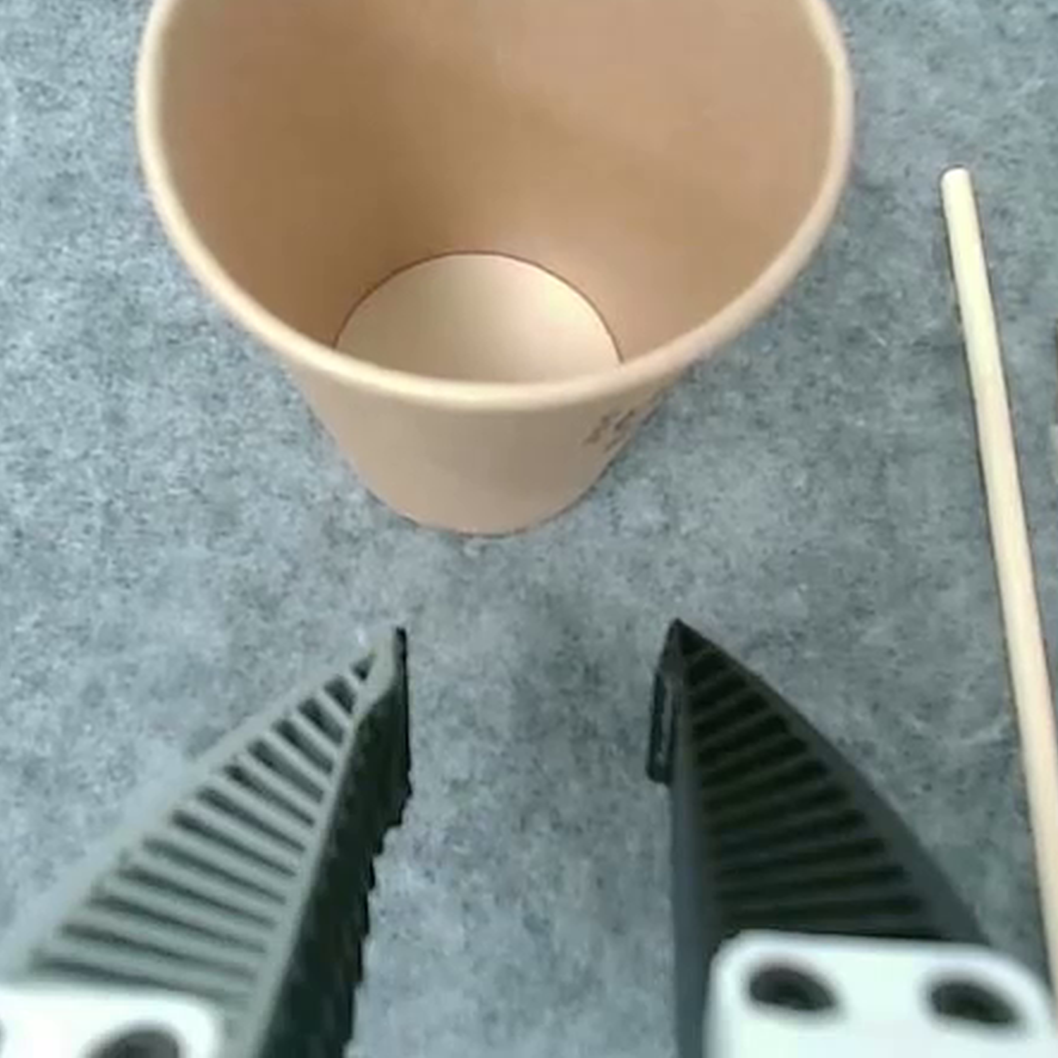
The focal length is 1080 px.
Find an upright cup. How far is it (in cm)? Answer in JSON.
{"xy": [483, 223], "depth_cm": 19.2}
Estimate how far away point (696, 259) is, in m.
0.156
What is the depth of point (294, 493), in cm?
19.0
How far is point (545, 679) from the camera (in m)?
0.184
